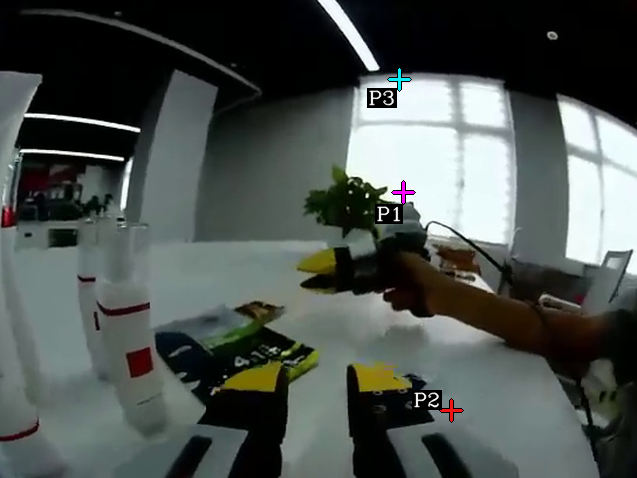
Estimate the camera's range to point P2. The depth is 0.14 m.
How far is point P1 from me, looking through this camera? Its depth is about 2.27 m.
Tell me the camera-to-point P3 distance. Close to 2.24 m.
